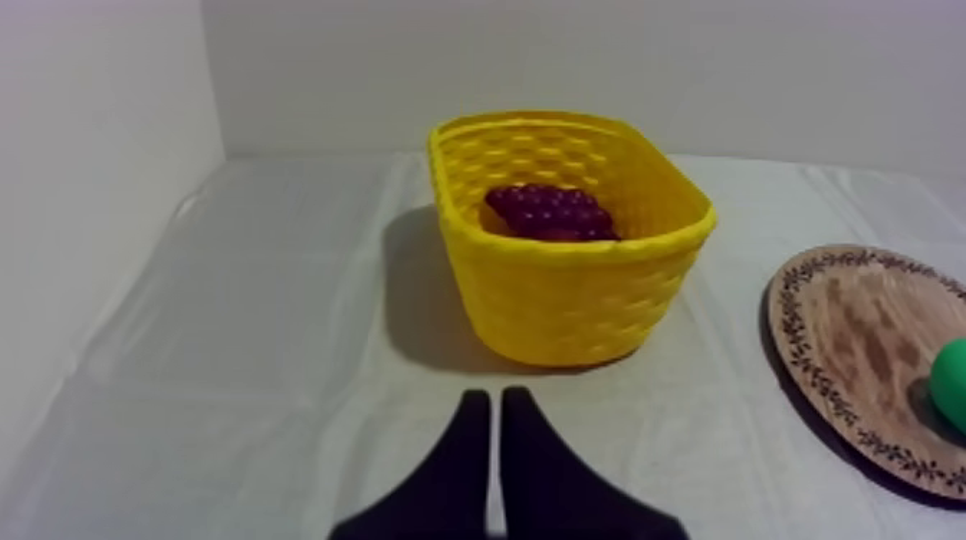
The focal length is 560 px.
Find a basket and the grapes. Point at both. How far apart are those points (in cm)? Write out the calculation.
Basket: pixel (575, 295), depth: about 34.9 cm
Grapes: pixel (549, 213), depth: about 49.1 cm
Offset across the image: about 6.8 cm
Depth offset = 49.1 - 34.9 = 14.2 cm
Total distance = sqrt(offset across the image^2 + depth offset^2) = sqrt(6.8^2 + 14.2^2) = 15.7 cm
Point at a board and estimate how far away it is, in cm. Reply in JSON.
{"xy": [863, 359], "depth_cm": 38.4}
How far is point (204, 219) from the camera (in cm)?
60.7
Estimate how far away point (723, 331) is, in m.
0.425
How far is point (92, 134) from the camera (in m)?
0.423
